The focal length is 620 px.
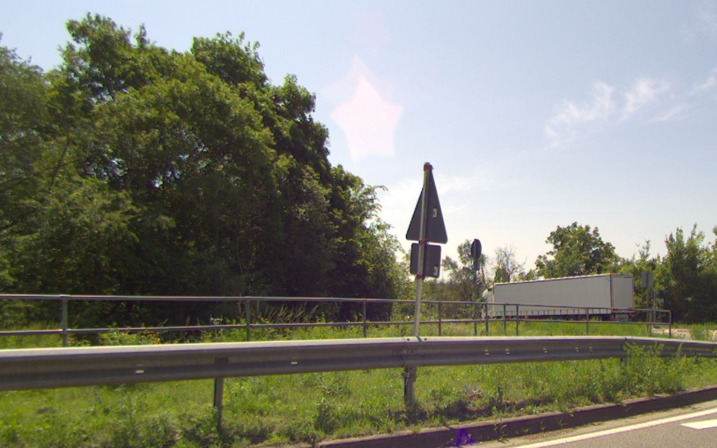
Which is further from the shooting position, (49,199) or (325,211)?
(325,211)

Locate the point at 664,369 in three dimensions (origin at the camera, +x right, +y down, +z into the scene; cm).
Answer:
(411, 187, 784)

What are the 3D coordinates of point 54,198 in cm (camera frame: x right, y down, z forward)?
(-764, -56, 1721)

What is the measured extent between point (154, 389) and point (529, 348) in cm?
423

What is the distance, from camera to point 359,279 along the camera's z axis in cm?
2962

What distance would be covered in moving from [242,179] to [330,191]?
7631 mm

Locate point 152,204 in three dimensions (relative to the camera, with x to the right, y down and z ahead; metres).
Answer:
(-5.93, -0.48, 19.42)

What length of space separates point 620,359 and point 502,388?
107 inches

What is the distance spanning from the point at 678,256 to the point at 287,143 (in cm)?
3333

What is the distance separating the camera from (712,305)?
4330 cm

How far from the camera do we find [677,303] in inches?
1826

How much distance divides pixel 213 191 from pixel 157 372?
640 inches

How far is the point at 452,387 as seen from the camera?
701cm

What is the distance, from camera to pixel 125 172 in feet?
68.4

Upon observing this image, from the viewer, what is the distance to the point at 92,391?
6.23 meters

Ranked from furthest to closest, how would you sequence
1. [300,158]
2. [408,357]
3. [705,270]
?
[705,270]
[300,158]
[408,357]

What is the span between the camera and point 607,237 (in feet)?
199

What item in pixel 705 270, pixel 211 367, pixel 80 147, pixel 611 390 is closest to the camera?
pixel 211 367

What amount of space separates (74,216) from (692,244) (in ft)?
142

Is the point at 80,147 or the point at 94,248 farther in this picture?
the point at 80,147

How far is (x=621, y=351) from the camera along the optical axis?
843cm

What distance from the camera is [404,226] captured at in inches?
275
